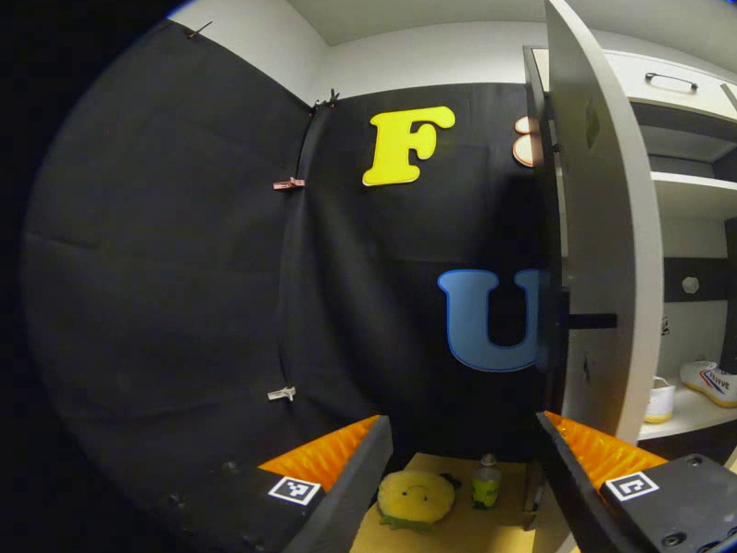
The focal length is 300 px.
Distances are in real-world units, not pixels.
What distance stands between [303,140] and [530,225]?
2.743ft

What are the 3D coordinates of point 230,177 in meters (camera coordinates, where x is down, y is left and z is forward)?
(-0.295, 0.401, 0.713)

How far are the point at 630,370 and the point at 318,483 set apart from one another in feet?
0.49

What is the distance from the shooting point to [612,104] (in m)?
0.10

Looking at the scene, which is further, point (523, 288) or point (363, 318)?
point (363, 318)

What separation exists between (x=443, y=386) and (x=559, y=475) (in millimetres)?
746

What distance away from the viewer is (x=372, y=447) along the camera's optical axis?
0.12m

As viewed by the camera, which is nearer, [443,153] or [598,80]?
[598,80]

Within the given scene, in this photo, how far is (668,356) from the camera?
38.1cm

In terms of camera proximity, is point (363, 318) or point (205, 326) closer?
point (205, 326)

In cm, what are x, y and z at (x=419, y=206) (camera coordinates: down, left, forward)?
(-22.5, -13.8, 80.5)

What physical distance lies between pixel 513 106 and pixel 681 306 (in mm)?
822

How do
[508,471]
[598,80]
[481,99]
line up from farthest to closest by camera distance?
[481,99] > [508,471] > [598,80]

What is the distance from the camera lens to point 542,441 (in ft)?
0.34

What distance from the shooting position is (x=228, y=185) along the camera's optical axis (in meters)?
0.71

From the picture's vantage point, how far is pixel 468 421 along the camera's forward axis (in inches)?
28.51

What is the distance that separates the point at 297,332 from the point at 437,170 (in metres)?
0.67

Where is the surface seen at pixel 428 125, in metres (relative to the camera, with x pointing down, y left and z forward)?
(-0.543, -0.154, 0.815)

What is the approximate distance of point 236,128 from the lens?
698 millimetres

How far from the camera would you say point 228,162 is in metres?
0.70

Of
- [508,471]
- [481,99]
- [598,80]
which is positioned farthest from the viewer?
[481,99]

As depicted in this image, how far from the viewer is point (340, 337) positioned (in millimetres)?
863

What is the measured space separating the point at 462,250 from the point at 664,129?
0.61m
